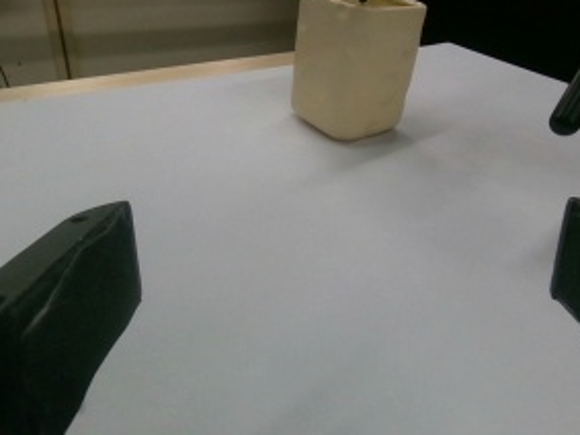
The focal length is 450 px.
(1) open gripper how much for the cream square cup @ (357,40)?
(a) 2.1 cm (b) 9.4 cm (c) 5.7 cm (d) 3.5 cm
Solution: b
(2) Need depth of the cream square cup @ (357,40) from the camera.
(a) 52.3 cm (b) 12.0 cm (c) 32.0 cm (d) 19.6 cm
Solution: c
